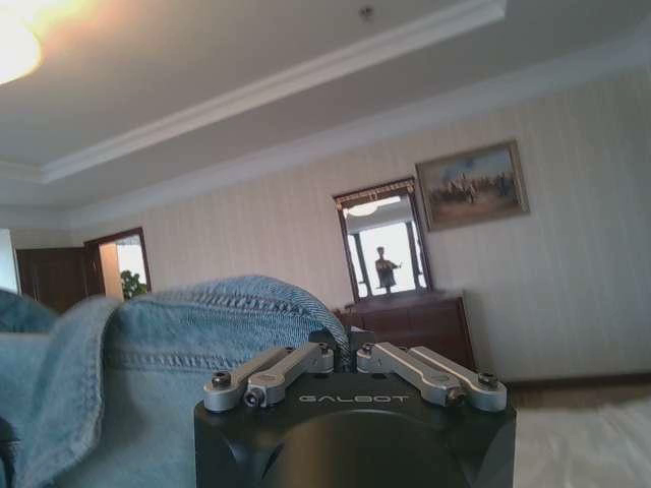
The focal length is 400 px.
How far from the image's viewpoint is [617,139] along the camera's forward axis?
2903 mm

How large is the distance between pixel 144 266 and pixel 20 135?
1786 millimetres

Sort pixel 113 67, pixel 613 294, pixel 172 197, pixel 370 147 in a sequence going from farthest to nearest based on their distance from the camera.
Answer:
pixel 172 197 → pixel 370 147 → pixel 613 294 → pixel 113 67

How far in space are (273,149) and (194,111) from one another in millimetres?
999

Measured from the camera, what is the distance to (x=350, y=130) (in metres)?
3.61

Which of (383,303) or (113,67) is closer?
(113,67)

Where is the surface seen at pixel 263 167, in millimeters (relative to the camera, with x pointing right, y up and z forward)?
(-562, 782, 3923)

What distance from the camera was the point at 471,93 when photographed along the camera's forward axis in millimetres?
3254

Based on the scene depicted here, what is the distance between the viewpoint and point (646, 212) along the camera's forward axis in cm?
284.3

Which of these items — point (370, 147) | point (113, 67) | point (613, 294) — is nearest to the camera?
point (113, 67)

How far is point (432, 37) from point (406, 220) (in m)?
1.46

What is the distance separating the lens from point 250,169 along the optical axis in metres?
3.98

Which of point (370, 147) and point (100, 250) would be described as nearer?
point (370, 147)

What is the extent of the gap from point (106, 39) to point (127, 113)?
3.013 ft

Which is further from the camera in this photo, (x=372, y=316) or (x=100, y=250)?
(x=100, y=250)

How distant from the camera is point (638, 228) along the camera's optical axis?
112.63 inches

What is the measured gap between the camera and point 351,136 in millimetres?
3611

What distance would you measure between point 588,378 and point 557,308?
557mm

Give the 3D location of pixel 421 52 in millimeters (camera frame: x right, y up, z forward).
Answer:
(643, 1243, 2529)

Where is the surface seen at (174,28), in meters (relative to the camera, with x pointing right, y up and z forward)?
(-0.770, 1.145, 2.073)

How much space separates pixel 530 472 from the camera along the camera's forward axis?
1.05 m

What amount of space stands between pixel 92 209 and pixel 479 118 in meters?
4.38

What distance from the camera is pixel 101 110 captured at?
2797 mm
